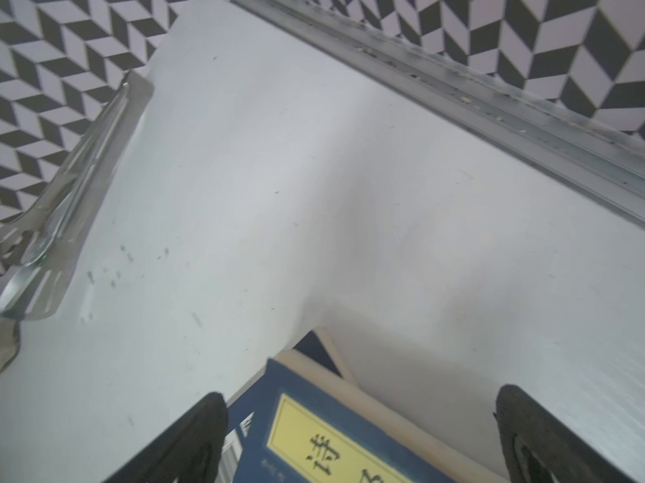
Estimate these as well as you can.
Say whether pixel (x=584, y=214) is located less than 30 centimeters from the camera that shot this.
Yes.

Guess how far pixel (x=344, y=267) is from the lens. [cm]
Roughly 17.7 centimeters.

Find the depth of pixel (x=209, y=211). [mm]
Roughly 243 millimeters.

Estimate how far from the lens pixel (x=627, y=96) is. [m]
Roughly 0.148 meters.

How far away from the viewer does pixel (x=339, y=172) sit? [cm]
Roughly 19.9 centimeters.

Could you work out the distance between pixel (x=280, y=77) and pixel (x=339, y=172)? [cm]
Roughly 11.9 centimeters.

